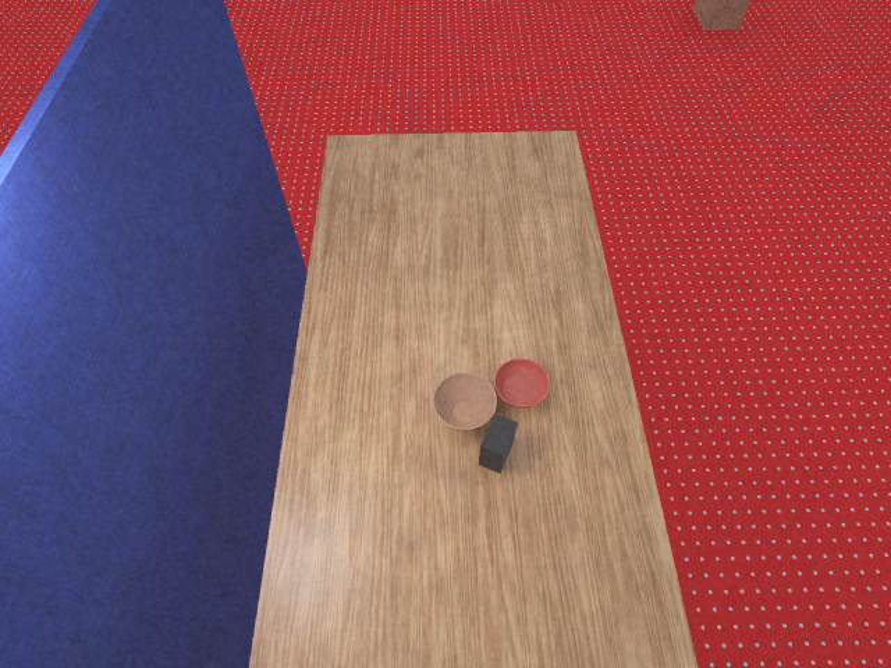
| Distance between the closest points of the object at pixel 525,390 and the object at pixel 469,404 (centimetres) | 1.0 cm |
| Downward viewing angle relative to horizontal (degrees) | 56° |
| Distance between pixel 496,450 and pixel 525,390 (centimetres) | 18.6 cm |
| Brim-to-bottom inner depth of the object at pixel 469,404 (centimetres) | 4.7 cm |
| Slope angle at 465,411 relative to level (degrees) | 1° |
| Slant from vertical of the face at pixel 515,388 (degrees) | 90° |
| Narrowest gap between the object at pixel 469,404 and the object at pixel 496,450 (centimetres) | 0.9 cm |
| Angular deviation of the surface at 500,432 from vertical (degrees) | 90° |
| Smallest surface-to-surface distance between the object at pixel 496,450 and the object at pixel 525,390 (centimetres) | 5.2 cm |
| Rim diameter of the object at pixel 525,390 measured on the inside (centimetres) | 10.0 cm |
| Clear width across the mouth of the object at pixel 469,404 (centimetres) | 11.3 cm |
